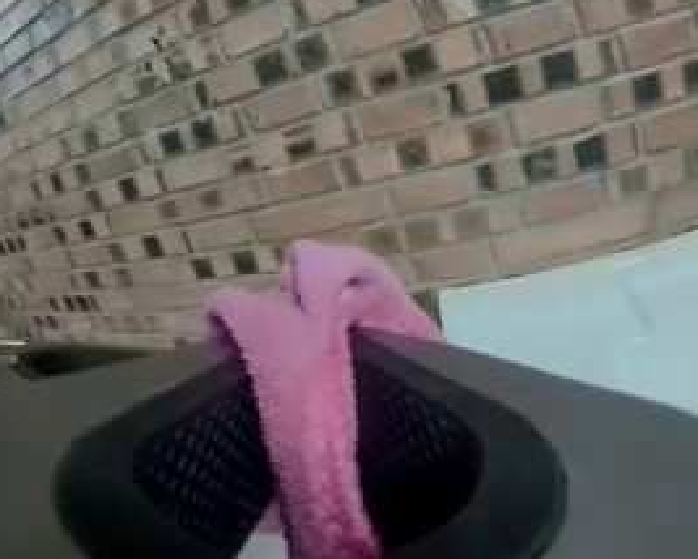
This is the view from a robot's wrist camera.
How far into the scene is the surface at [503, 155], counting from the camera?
19.8 inches
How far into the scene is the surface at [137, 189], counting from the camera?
26.0 inches
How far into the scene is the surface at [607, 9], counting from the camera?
14.5 inches
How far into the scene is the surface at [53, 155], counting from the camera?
26.3 inches
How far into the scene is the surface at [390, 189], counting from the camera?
22.1 inches
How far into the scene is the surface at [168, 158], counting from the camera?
24.0 inches
